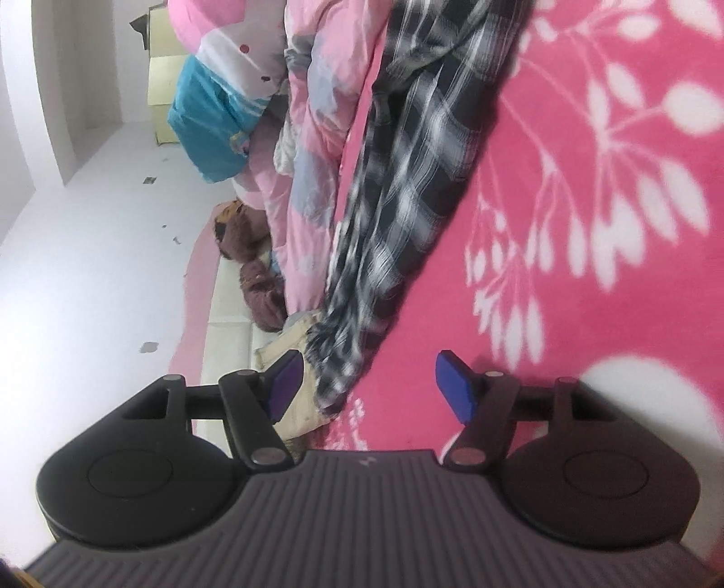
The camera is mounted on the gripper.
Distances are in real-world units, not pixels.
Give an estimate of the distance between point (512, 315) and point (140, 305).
69.0 inches
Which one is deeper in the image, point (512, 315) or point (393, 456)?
point (512, 315)
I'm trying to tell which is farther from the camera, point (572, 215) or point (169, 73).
point (169, 73)
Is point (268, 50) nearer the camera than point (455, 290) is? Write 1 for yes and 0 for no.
0
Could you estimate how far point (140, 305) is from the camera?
56.0 inches
